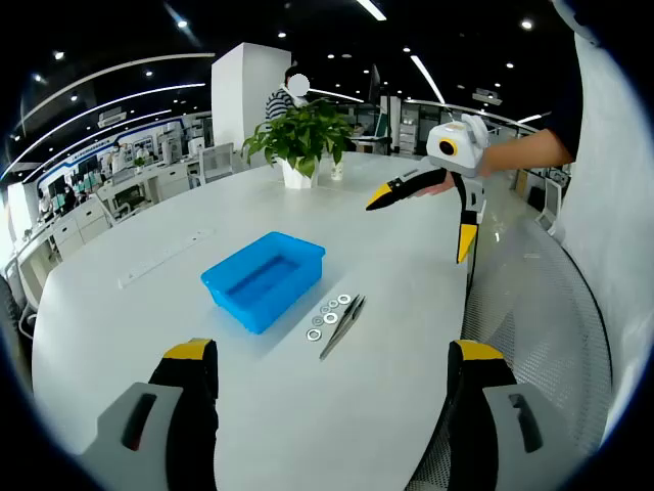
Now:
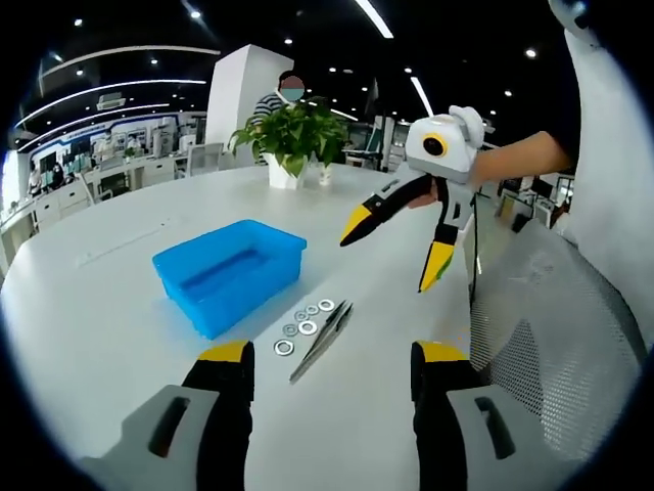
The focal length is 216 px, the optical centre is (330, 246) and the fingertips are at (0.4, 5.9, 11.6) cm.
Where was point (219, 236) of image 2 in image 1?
[252, 250]
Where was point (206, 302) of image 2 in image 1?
[256, 308]
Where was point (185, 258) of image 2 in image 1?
[227, 271]
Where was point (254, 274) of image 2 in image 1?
[287, 280]
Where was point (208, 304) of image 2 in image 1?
[257, 309]
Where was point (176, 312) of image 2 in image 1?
[227, 317]
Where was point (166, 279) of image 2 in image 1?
[215, 292]
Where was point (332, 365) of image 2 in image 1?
[350, 345]
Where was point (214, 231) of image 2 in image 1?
[247, 246]
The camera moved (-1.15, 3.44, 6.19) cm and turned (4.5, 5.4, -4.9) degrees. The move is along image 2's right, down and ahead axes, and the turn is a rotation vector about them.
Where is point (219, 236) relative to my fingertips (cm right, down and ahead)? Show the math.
Same point in image 1: (252, 250)
Lens distortion: small
Corrected for the turn = (252, 250) rotated by (-4.5, -5.4, 4.9) degrees = (227, 260)
Shift in y = 260 - 236 = 24 px
Pixels from centre = 260 - 246 = 14 px
Depth = (focal length * move down - pixels from centre * move ahead) / shift = (216 * 3.44 - 14 * 6.19) / 24 = (743.04 - 86.66) / 24 = 656.38 / 24 = 27.3 cm
Right of the camera ≈ -15.6 cm
Down from the camera ≈ -1.4 cm
From the fingertips = (right, down, depth) - fingertips = (-15.6, -1.4, 27.3) - (0.4, 5.9, 11.6) = (-16.0, -7.3, 15.7) cm
Is that point where the fingertips would close? no
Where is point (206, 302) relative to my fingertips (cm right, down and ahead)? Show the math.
Same point in image 1: (256, 308)
Lens distortion: too large to triangulate
Depth by eye ≈ 15.6 cm
Right of the camera ≈ -10.4 cm
Down from the camera ≈ 4.7 cm
From the fingertips = (right, down, depth) - fingertips = (-10.4, 4.7, 15.6) - (0.4, 5.9, 11.6) = (-10.8, -1.2, 4.0) cm
Is that point where the fingertips would close? no
